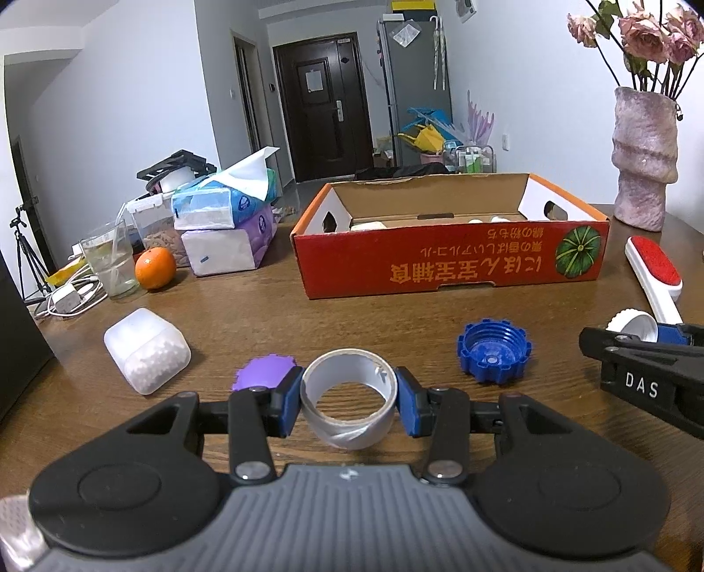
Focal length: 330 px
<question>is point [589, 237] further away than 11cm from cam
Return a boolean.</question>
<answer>True</answer>
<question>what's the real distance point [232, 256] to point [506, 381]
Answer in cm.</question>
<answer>Approx. 35.4cm.</answer>
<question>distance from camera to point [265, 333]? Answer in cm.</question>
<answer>Approx. 29.8cm.</answer>
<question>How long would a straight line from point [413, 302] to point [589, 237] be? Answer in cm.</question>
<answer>Approx. 19.8cm.</answer>
